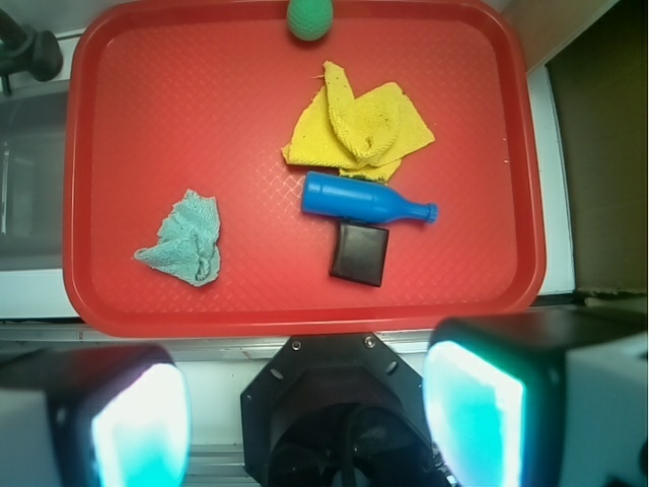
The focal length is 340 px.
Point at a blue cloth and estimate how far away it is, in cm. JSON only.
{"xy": [184, 239], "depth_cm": 25.5}
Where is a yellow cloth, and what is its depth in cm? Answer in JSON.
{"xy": [360, 128], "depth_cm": 27.2}
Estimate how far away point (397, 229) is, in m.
0.29
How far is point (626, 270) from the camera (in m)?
0.25
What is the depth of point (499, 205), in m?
0.29
